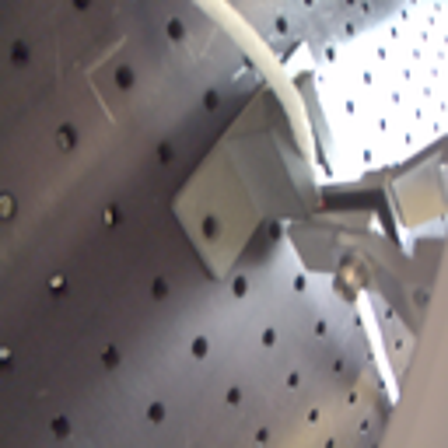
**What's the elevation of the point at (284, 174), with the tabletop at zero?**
Its height is 2.7cm.

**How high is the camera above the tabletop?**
It's 11.5cm up.

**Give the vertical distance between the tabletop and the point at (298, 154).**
It's 2.9cm up.

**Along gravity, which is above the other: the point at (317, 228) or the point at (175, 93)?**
It's the point at (317, 228).

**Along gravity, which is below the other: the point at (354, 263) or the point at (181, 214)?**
It's the point at (181, 214).

